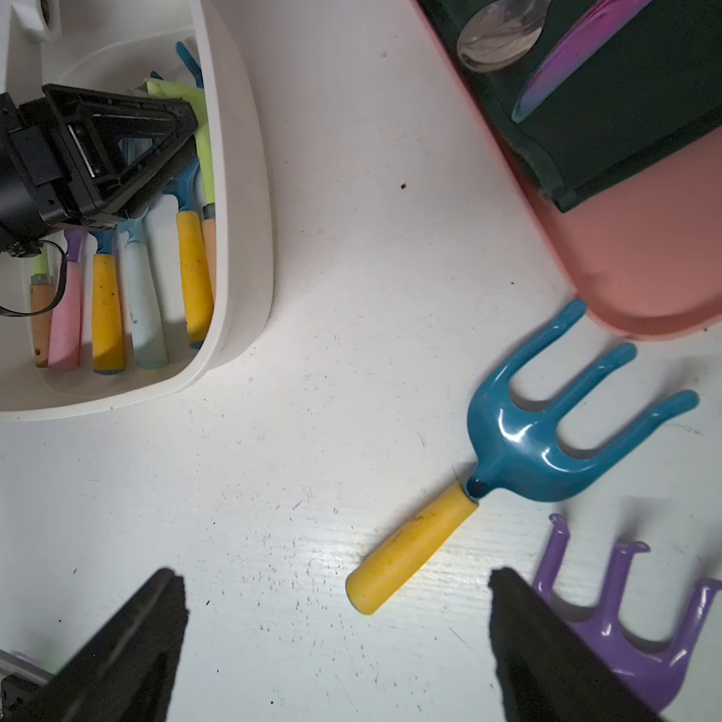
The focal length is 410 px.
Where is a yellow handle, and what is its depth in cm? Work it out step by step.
Position in the image: (407, 550)
Endpoints: (352, 602), (465, 493)
Span in the image = √((465 − 352)² + (602 − 493)²) = 157 px
True span ≈ 9.7 cm
Distance = focal length × true span ÷ span in the image = 410 × 9.7 ÷ 157 = 25.3 cm
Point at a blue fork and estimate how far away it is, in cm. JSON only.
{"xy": [523, 462], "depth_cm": 22.2}
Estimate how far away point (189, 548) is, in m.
0.352
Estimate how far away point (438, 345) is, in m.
0.250
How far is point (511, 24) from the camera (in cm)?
21.6
